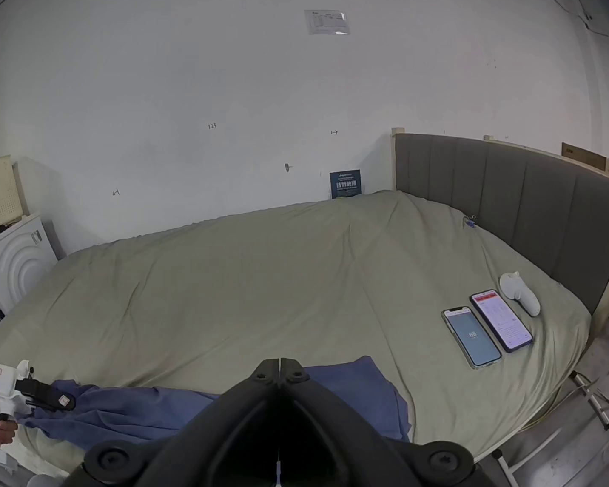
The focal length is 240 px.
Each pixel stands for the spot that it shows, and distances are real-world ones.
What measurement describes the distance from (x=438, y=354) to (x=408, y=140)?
1.02m

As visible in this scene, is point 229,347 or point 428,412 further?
point 229,347

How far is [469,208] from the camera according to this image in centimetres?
71.4

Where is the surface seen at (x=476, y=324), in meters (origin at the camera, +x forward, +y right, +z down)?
(0.379, 0.338, 0.148)

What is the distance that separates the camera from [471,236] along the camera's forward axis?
63.5 cm

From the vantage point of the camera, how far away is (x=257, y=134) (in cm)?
112.2

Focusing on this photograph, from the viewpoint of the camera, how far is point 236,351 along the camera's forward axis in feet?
1.29

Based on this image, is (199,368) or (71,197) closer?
(199,368)

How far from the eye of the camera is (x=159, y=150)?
104.5 cm

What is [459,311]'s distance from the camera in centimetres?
41.9

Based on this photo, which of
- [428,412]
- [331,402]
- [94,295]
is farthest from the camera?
[94,295]

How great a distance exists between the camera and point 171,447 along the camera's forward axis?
4.1cm

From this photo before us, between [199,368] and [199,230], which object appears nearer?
[199,368]

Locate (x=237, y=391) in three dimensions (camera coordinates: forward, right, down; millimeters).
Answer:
(75, -24, 54)

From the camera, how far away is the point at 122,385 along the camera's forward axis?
0.30 metres

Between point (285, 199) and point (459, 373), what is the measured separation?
3.701 feet

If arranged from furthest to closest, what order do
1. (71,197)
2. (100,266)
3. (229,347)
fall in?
(71,197) → (100,266) → (229,347)

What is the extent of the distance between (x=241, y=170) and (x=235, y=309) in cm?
87.4

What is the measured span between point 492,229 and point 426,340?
19.50 inches

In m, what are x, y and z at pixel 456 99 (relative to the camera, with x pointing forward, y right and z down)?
(1.181, 0.986, -0.925)

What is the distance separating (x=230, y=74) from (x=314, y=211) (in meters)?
0.81

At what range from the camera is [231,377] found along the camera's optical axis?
34.1cm

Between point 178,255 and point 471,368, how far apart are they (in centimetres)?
89.1
